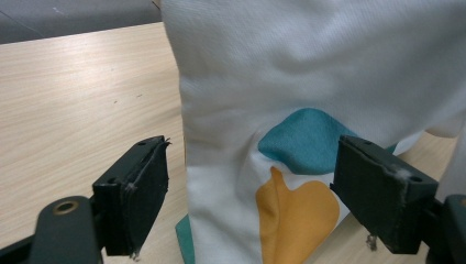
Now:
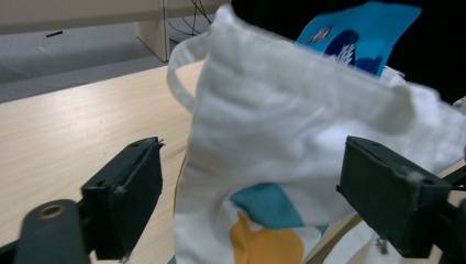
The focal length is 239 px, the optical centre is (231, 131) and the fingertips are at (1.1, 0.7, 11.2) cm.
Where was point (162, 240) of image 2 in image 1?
[177, 196]
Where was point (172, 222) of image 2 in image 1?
[185, 177]
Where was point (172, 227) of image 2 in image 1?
[185, 183]
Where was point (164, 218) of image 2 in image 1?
[179, 173]
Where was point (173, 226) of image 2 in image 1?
[185, 182]
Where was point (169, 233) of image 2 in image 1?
[183, 189]
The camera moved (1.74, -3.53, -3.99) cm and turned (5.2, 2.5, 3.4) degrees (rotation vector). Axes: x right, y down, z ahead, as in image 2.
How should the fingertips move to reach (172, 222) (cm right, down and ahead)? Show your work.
In image 1: (185, 177)
Lens distortion: small
Corrected for the turn = (185, 177) rotated by (-5.2, -2.5, -3.4) degrees = (176, 204)
Shift in y = 204 − 222 = -18 px
Pixels from centre = 204 − 131 = 73 px
Depth = (focal length × move down − pixels from centre × move ahead) / shift = (239 × (-3.53) − 73 × (-3.99)) / (-18) = (-843.67 − (-291.27)) / (-18) = -552.4 / (-18) = 30.7 cm
Right of the camera ≈ -7.8 cm
Down from the camera ≈ 11.8 cm
From the fingertips = (right, down, depth) − fingertips = (-7.8, 11.8, 30.7) − (1.1, 0.7, 11.2) = (-8.9, 11.1, 19.5) cm
Would closing now pinch that exact spot? no
